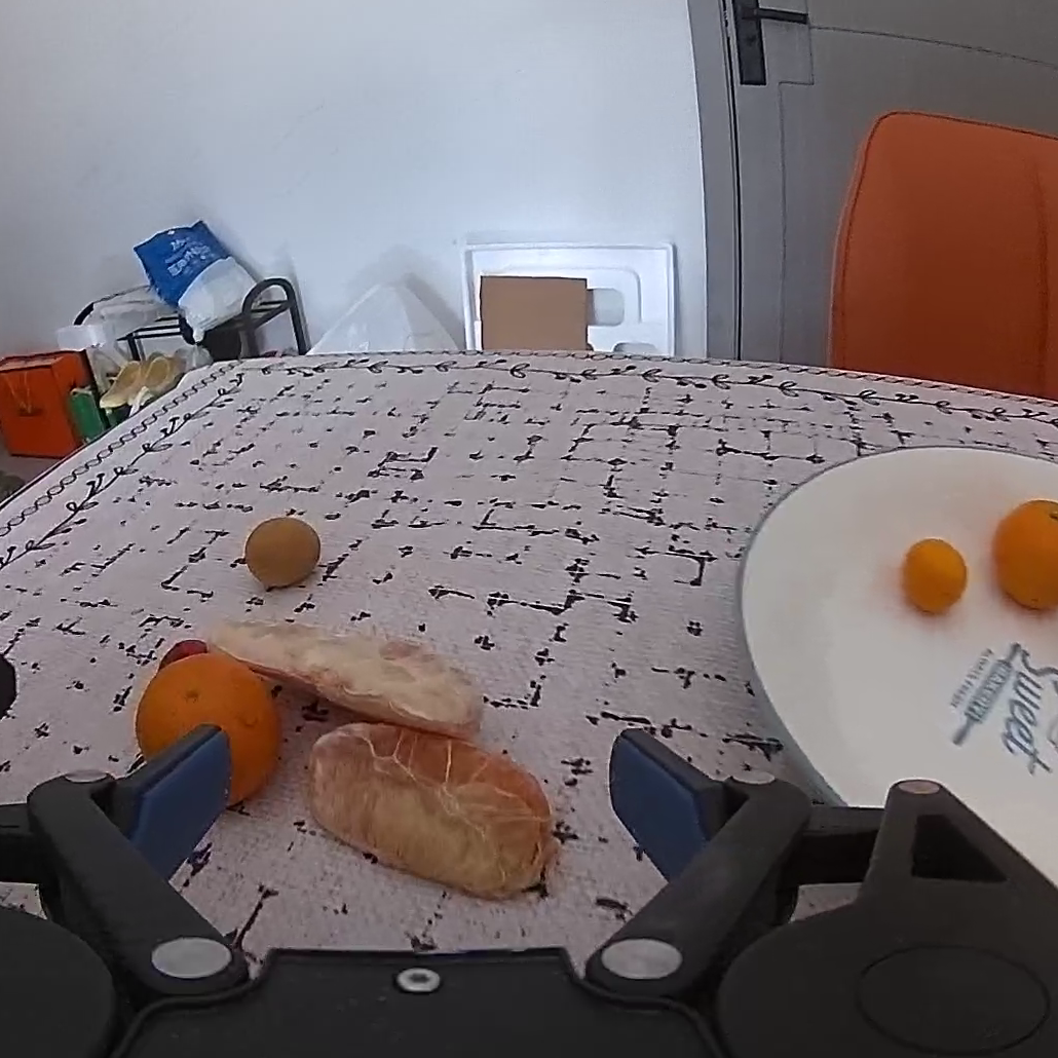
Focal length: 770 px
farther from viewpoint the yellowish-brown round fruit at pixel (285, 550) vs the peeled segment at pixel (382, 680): The yellowish-brown round fruit
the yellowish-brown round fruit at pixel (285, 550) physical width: 2.8 cm
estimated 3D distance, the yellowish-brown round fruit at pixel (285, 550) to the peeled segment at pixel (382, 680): 9.0 cm
